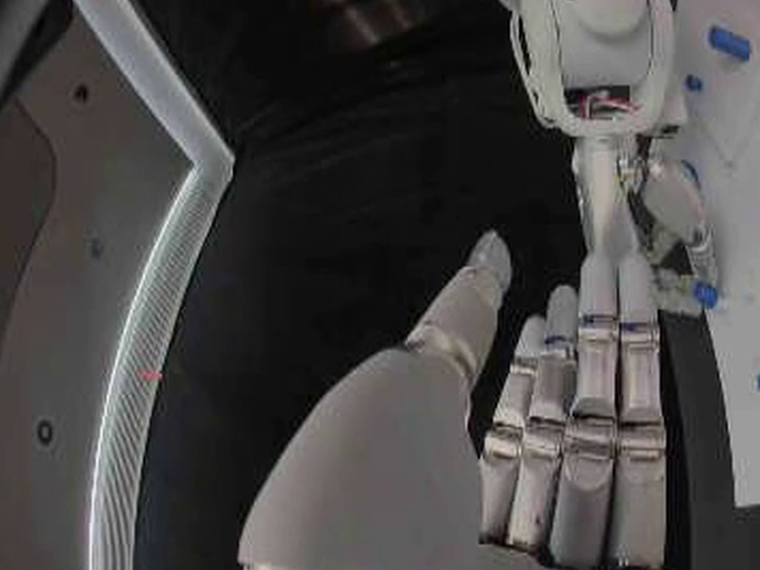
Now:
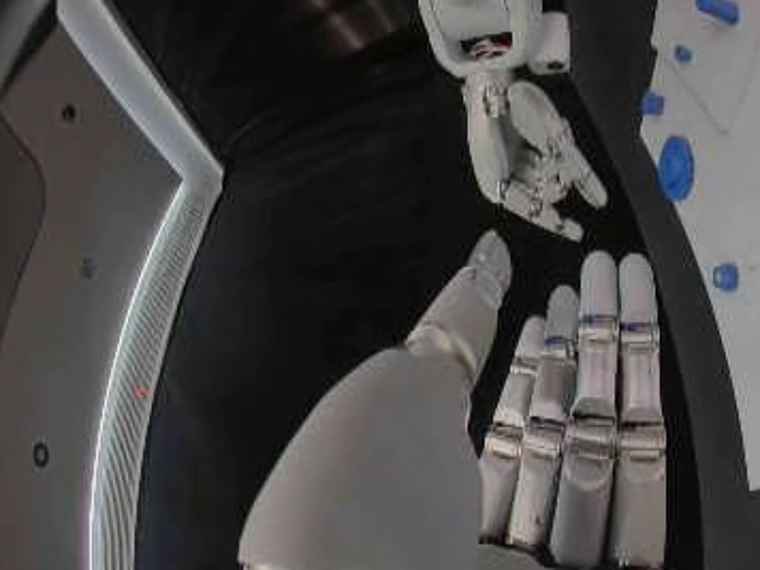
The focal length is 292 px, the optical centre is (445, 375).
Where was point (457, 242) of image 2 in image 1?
[461, 242]
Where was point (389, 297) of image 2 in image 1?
[396, 294]
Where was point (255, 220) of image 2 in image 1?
[264, 210]
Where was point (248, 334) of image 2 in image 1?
[255, 322]
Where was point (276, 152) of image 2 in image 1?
[287, 142]
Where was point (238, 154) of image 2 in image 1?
[249, 142]
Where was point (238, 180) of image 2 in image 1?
[248, 168]
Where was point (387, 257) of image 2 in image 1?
[395, 254]
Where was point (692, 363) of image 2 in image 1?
[687, 381]
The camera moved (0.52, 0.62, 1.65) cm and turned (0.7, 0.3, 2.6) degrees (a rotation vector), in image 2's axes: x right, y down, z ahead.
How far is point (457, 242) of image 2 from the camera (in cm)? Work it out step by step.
Match in image 1: (461, 242)
Lens distortion: too large to triangulate
Estimated depth ≈ 78.9 cm
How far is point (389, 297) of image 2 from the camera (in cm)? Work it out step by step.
Match in image 1: (396, 294)
Lens distortion: too large to triangulate
Estimated depth ≈ 78.2 cm
